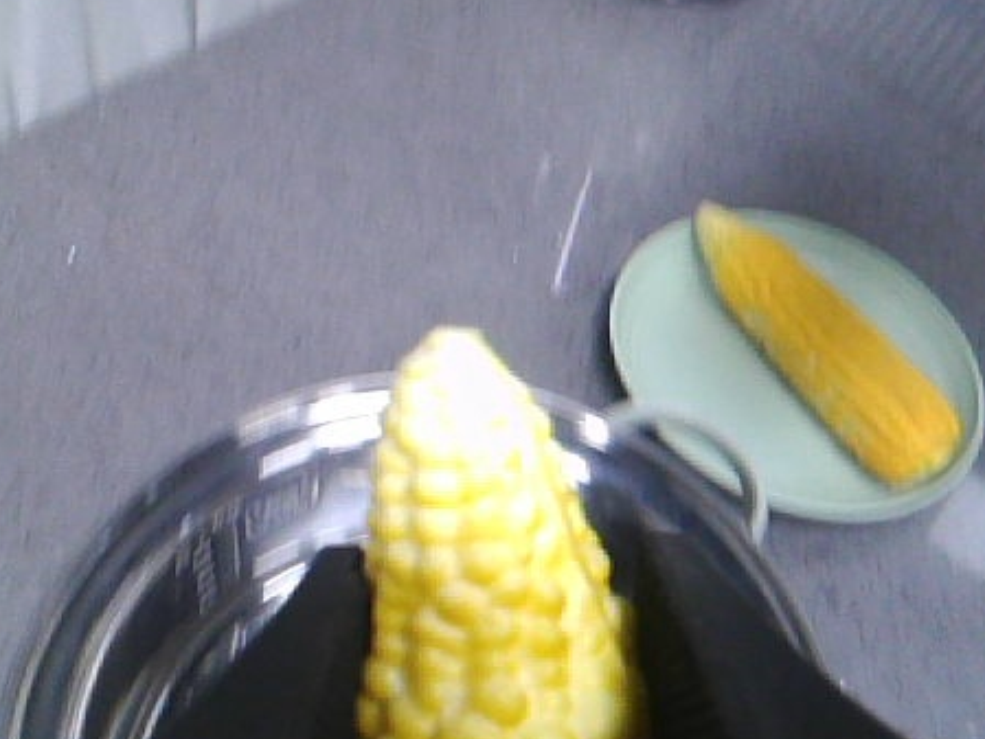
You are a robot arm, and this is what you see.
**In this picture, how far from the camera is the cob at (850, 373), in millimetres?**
535

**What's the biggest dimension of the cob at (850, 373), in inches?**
7.4

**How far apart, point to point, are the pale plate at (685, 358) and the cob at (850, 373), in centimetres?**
8.4

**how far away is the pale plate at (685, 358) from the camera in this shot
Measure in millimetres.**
572

